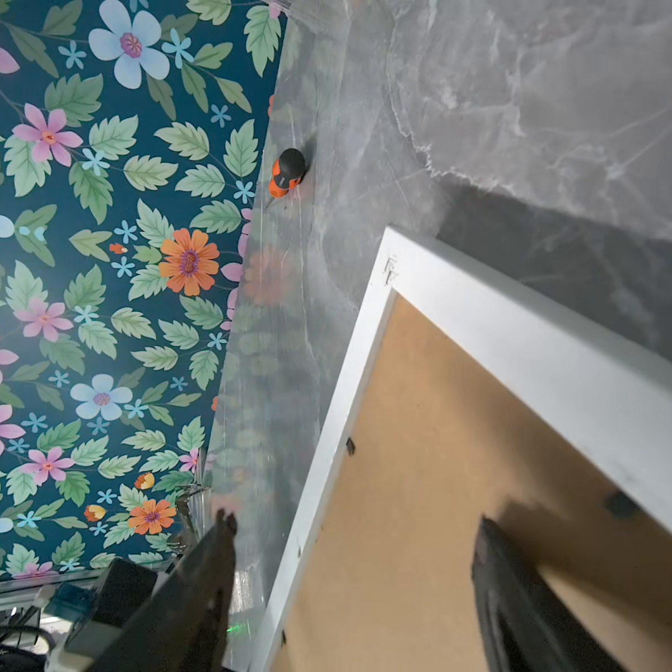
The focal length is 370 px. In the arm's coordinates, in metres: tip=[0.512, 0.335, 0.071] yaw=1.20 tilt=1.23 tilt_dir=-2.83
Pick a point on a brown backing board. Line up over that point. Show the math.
Brown backing board: pixel (458, 456)
Spot straight below the gripper: (499, 524)
Offset right in the image ~ 0.001 m
Offset up in the image ~ 0.020 m
Image right, in the arm's axes = (cos(yaw), sin(yaw)) = (cos(1.20), sin(1.20)) = (0.362, 0.932)
Image up, in the arm's axes = (-sin(yaw), cos(yaw)) = (-0.932, 0.362)
Move = offset right * image right + offset up * image up = 0.001 * (0.362, 0.932) + 0.020 * (-0.932, 0.362) = (-0.018, 0.008) m
Target = tip + move = (0.512, 0.335) + (-0.018, 0.008) = (0.494, 0.343) m
Distance to move = sqrt((-0.018)**2 + 0.008**2) = 0.01970 m
Already lined up (within 0.02 m)? 0.01970 < 0.02, so yes
